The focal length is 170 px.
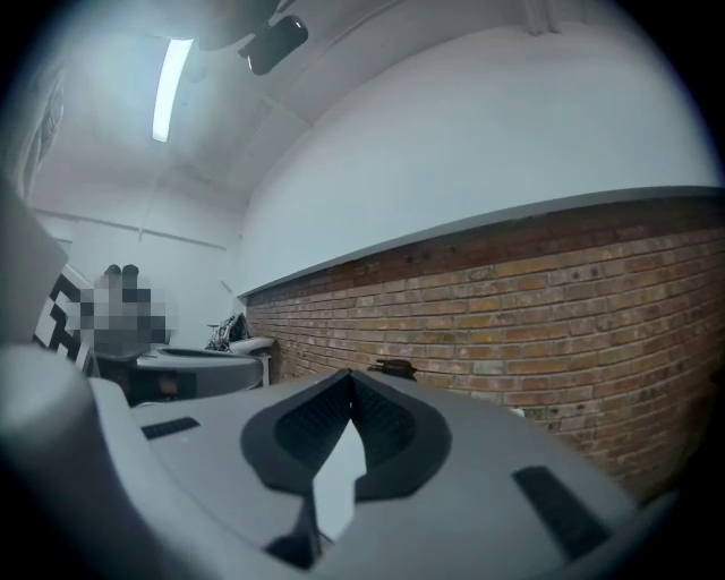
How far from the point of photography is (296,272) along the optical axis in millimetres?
1074

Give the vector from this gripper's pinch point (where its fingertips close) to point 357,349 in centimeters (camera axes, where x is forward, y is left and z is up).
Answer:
(75.7, -1.0, -25.9)

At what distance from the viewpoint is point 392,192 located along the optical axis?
673 mm

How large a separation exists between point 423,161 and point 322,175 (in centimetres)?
72.3

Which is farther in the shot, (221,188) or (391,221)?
(221,188)

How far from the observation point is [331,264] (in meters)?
0.96

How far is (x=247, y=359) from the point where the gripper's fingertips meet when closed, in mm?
91

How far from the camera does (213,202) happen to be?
6.232 ft

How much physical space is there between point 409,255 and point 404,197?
25.1cm

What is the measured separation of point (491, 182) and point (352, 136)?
92.2cm

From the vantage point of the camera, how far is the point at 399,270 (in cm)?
77.3

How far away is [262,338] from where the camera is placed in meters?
1.29

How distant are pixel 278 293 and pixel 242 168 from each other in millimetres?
1822

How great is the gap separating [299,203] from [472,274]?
120.3 cm

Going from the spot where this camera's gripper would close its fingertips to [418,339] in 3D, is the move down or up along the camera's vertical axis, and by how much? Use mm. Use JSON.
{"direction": "down", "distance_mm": 154}

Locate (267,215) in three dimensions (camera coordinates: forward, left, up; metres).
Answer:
(1.583, 0.922, 0.766)

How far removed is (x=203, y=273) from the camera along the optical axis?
178.4 centimetres

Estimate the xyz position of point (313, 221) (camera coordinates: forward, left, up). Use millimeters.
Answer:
(1017, 274, 428)

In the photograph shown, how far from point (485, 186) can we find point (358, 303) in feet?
2.45

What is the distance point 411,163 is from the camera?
62.3 cm

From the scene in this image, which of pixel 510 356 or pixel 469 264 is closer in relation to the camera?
pixel 510 356

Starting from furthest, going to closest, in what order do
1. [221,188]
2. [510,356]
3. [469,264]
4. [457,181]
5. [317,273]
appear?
[221,188] > [317,273] > [469,264] > [457,181] > [510,356]

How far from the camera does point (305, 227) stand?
3.495 ft

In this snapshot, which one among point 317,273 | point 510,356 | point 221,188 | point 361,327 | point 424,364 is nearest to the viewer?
point 510,356

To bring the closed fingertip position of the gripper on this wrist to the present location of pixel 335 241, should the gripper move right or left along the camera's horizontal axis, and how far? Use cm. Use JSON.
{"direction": "left", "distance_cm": 10.1}

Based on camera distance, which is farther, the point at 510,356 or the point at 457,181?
the point at 457,181

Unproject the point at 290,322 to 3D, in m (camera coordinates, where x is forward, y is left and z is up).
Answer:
(1.303, 0.528, -0.261)
